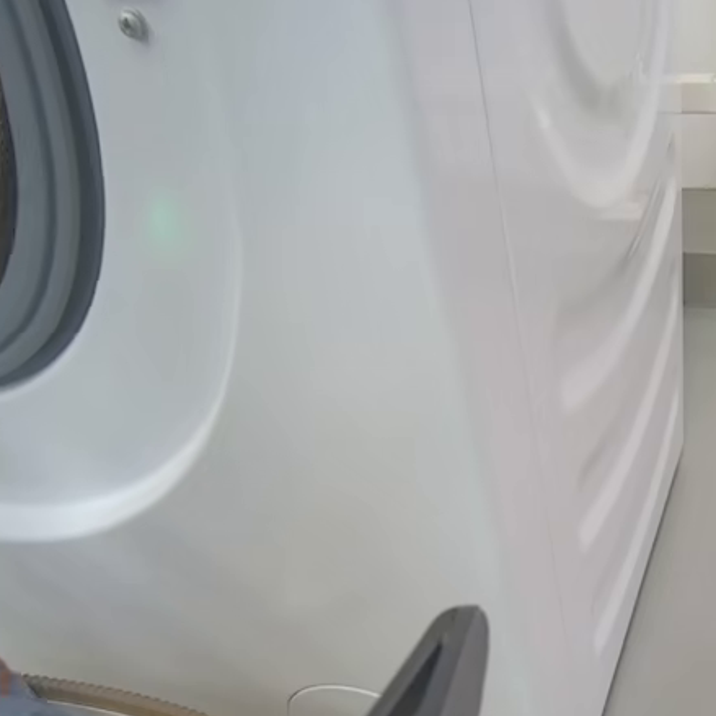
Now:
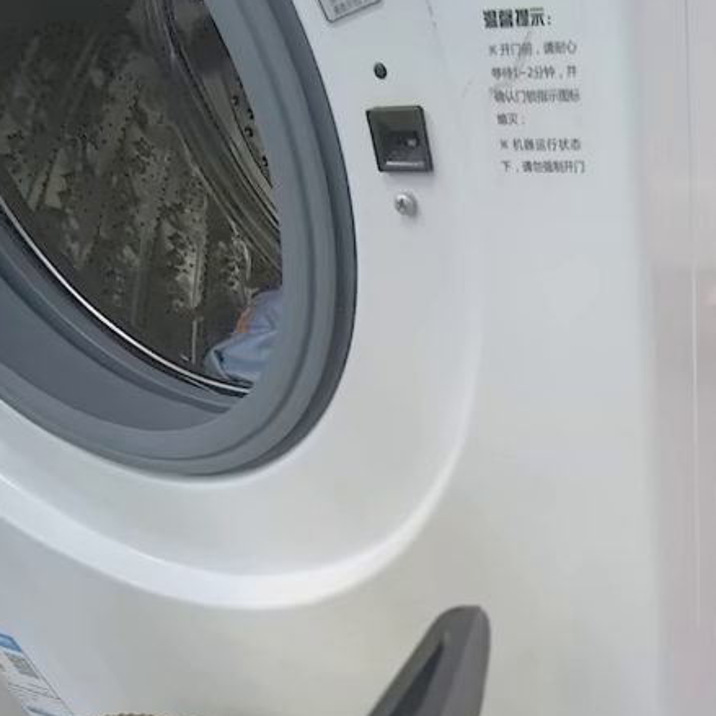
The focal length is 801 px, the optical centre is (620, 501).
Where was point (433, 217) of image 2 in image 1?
[164, 39]
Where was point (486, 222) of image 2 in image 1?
[214, 34]
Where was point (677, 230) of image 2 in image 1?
[455, 46]
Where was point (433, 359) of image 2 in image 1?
[196, 226]
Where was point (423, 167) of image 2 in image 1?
out of view
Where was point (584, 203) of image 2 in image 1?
out of view
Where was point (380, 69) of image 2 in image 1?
out of view
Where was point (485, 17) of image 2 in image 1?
out of view
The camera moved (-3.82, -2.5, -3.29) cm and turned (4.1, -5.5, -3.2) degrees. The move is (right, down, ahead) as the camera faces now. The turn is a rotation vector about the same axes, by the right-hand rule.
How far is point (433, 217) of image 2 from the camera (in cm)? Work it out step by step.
In image 1: (164, 39)
Lens distortion: too large to triangulate
Depth: about 29.0 cm
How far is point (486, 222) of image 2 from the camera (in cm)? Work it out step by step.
In image 1: (214, 34)
Lens distortion: too large to triangulate
Depth: about 26.5 cm
